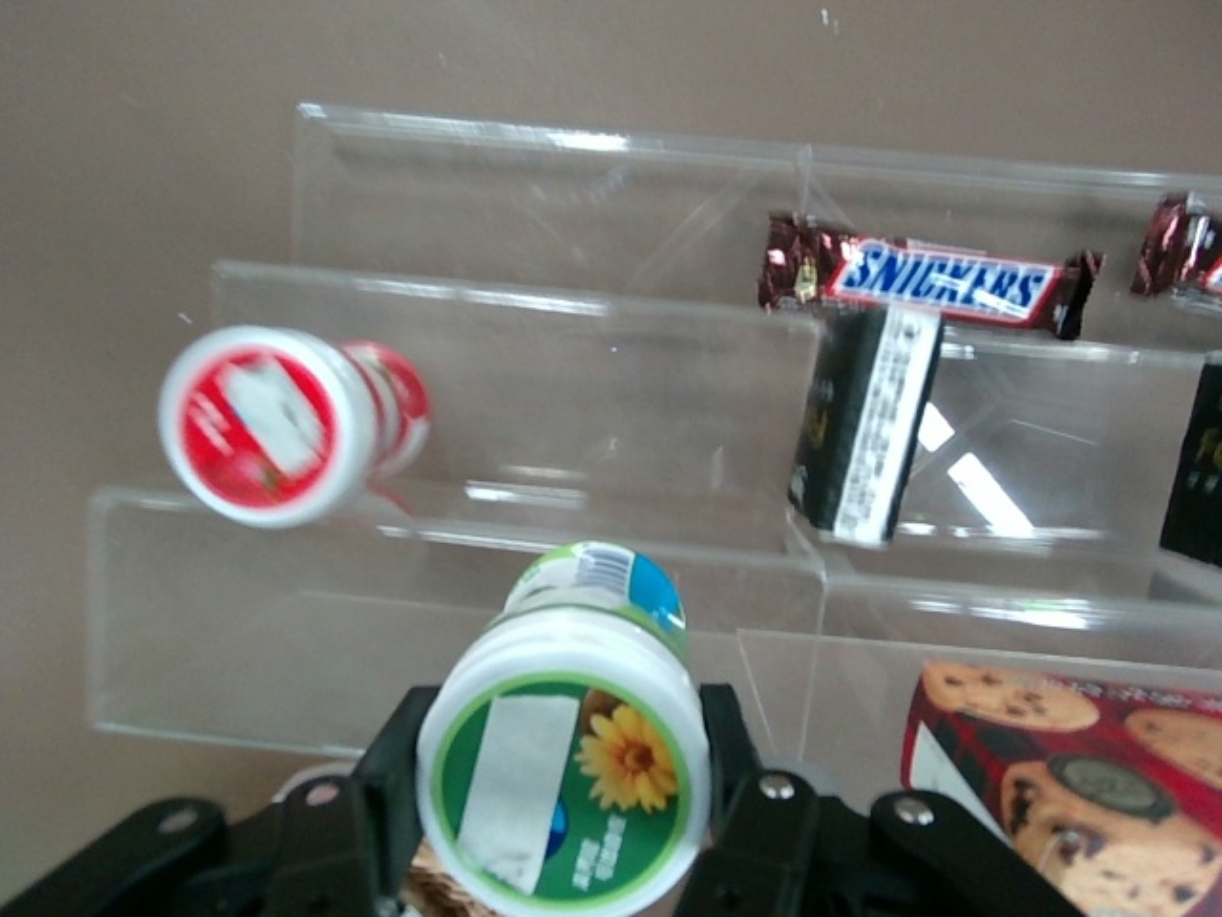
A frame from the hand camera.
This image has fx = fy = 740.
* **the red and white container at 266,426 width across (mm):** 54
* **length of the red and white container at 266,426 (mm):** 91
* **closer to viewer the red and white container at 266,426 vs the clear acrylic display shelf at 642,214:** red and white container
